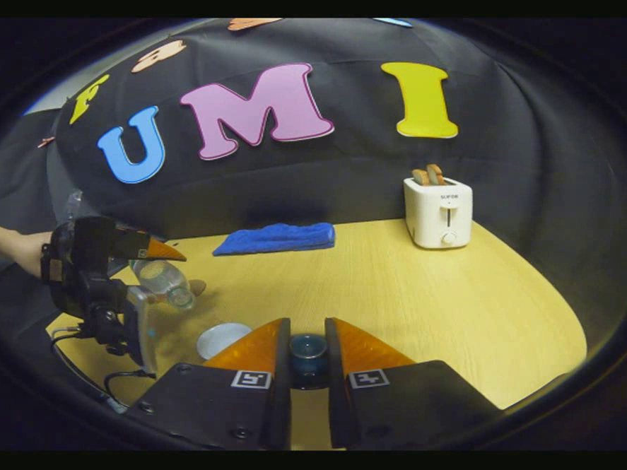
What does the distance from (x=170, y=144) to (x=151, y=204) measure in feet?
0.940

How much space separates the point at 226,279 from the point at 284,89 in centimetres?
57.7

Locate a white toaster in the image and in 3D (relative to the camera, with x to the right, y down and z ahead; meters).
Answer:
(439,210), at (0.274, -0.062, 0.438)

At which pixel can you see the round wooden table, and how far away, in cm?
(418,305), 33.9 cm

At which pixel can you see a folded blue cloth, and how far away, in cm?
[276,238], 67.1 cm

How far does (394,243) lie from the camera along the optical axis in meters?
0.567

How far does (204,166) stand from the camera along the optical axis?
0.616 metres

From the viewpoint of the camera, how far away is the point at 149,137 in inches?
21.06

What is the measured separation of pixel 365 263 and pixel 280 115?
47.9 cm

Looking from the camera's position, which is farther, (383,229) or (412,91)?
(383,229)

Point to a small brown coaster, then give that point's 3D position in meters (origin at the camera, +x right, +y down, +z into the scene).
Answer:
(197,287), at (-0.287, 0.146, 0.496)

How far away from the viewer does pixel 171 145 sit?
56.4 centimetres

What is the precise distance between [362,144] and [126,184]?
85.8 cm

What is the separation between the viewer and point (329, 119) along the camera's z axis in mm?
524

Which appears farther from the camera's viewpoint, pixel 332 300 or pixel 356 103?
pixel 356 103

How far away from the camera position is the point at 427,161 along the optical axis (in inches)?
22.39

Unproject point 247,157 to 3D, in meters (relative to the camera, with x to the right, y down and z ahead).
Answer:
(-0.188, -0.254, 0.602)

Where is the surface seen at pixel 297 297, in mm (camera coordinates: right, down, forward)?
(-31, 137, 425)

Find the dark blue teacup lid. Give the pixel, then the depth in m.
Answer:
(308, 348), 0.108 m

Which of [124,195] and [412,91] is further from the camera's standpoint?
[124,195]

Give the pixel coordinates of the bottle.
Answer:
[162, 280]

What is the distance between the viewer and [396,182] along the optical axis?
24.68 inches

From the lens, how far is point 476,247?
1.530 feet
